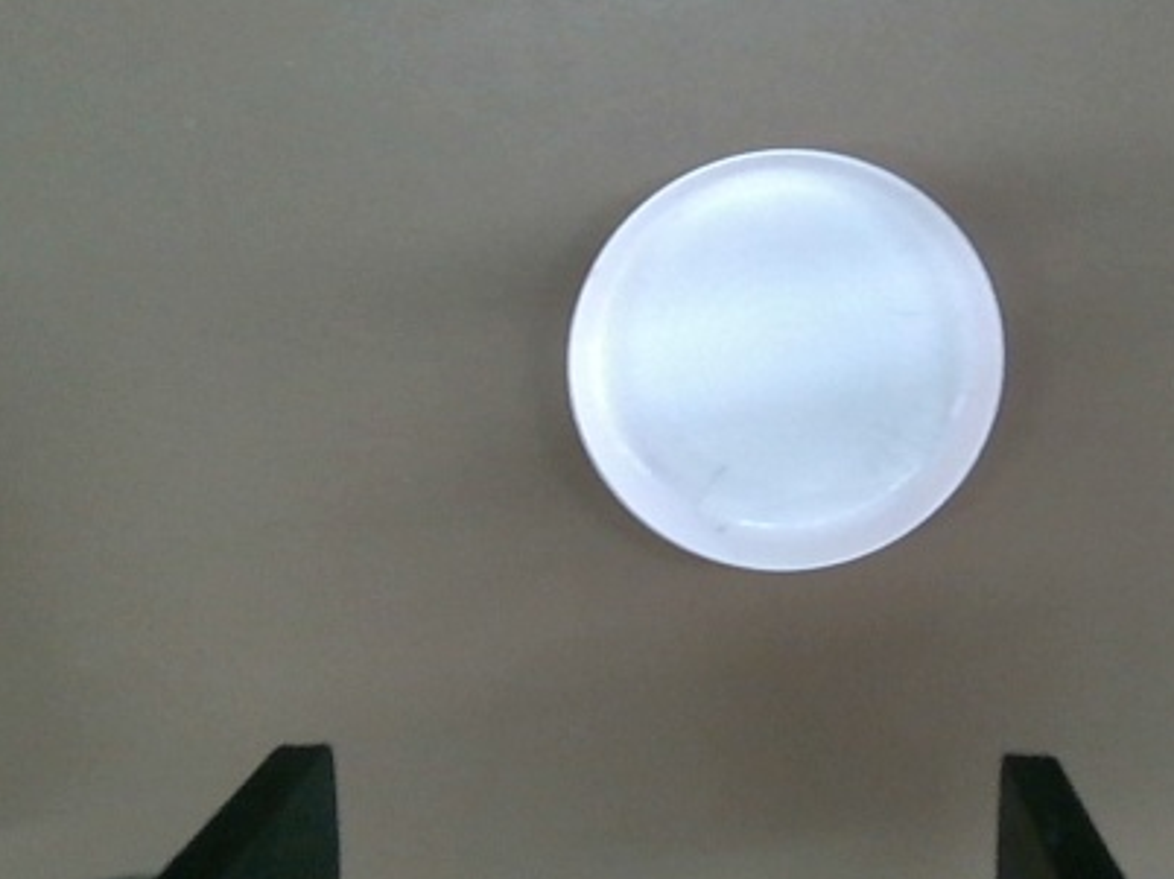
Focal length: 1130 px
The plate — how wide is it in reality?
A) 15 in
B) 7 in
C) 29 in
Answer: B) 7 in
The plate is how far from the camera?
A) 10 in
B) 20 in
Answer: B) 20 in
